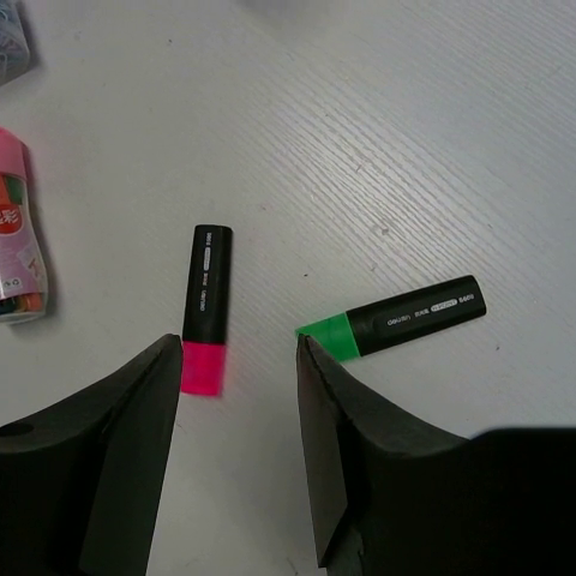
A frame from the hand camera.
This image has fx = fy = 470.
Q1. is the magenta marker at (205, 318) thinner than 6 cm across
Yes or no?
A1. yes

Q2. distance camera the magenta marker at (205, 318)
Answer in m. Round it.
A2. about 0.29 m

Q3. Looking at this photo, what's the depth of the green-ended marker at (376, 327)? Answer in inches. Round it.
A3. about 10 in

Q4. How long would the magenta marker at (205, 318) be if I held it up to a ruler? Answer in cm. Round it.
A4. about 10 cm

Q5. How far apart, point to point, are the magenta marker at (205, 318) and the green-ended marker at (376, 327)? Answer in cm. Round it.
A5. about 10 cm

